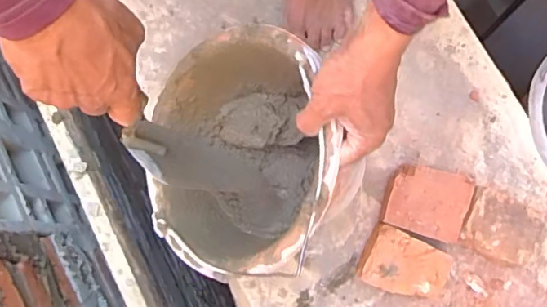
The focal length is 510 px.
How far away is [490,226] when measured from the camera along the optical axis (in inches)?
25.68

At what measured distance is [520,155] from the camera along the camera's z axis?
721mm

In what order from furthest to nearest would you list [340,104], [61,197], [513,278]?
[61,197]
[513,278]
[340,104]

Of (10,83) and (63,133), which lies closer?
(63,133)

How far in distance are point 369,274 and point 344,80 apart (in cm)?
32.2

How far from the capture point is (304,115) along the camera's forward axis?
0.436m

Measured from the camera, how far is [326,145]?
446 mm

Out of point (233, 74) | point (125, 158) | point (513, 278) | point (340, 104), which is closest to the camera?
point (340, 104)

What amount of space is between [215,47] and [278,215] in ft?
0.660

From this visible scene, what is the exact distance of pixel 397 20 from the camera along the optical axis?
353mm

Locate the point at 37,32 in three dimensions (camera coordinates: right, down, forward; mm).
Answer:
(-148, -76, 318)

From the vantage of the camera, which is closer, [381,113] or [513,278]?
[381,113]

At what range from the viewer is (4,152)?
2.704 ft

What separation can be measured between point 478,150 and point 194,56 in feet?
1.368

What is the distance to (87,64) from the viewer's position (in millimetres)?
354

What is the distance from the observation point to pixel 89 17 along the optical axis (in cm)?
33.3

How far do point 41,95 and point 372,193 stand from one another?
18.36 inches

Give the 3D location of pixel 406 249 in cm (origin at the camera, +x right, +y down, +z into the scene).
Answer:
(16.9, 12.2, 64.5)

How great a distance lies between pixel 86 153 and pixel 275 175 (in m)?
0.301

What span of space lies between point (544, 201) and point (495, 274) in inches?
4.98

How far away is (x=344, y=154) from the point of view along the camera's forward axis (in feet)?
1.458

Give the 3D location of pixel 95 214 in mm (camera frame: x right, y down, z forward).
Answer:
(-249, 85, 711)

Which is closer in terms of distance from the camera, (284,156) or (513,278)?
(284,156)
